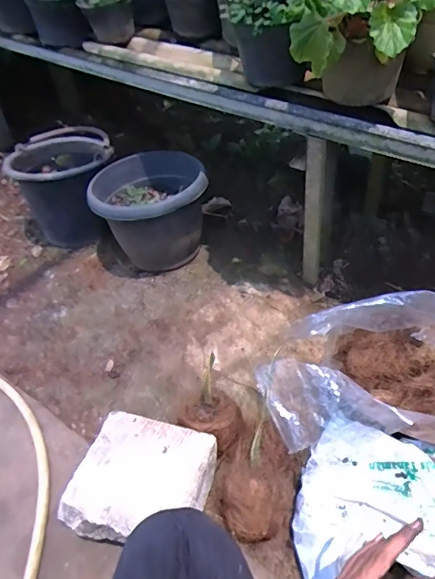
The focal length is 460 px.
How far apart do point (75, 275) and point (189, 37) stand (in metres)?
0.686

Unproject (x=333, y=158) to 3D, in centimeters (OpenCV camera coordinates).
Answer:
(23.9, -27.0, 95.9)

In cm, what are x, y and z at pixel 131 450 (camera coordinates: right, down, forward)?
(-14.3, 26.8, 76.1)

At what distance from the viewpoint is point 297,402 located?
2.366 ft

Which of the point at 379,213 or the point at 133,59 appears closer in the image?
the point at 133,59

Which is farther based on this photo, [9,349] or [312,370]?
[9,349]

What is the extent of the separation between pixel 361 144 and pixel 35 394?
818mm

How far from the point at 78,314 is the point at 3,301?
20.9cm

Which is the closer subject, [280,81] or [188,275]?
[280,81]

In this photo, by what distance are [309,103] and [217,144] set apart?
853mm

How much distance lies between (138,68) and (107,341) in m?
0.670

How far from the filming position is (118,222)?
1.149 m

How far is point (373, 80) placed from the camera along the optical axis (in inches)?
32.00

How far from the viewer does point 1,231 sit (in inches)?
56.70

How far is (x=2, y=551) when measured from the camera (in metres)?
0.714

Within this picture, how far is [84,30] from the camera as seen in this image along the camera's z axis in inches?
53.30

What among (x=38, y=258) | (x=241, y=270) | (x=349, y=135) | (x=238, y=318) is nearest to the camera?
(x=349, y=135)

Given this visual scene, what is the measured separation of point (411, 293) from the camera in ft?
2.180

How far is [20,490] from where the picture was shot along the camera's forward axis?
30.81 inches

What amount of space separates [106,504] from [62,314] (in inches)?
23.01

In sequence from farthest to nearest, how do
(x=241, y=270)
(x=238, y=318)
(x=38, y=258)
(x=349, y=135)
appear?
(x=38, y=258), (x=241, y=270), (x=238, y=318), (x=349, y=135)

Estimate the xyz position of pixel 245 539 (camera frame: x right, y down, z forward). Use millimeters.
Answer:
(43, 385, 700)

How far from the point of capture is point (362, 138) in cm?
84.7
